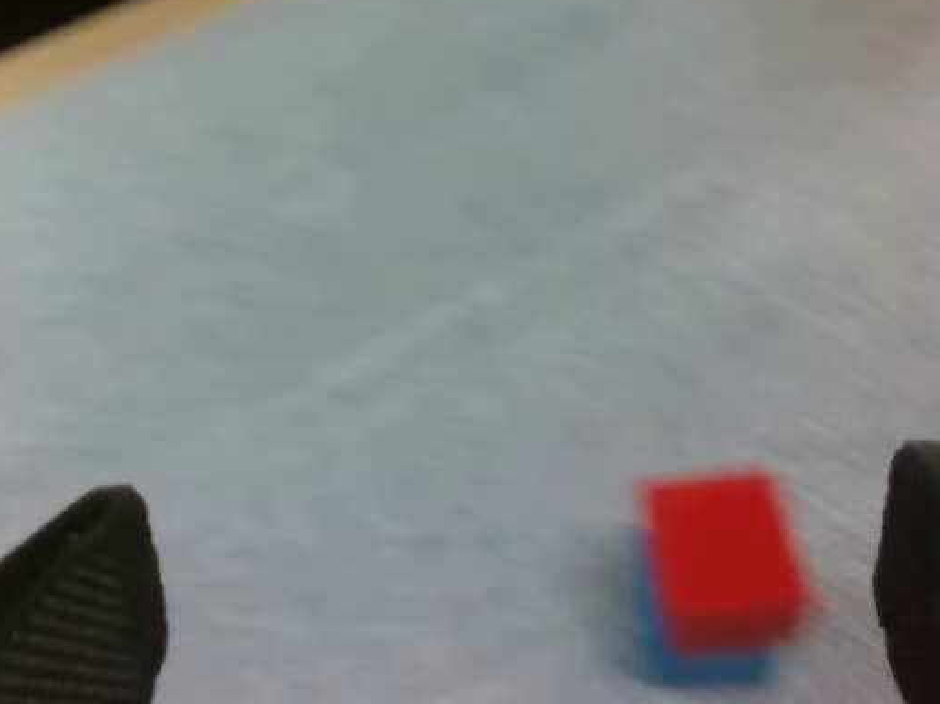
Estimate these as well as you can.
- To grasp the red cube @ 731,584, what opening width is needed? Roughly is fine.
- ~4 cm
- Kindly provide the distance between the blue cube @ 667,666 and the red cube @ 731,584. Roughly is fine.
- ~5 cm
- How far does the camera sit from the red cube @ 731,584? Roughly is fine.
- ~31 cm
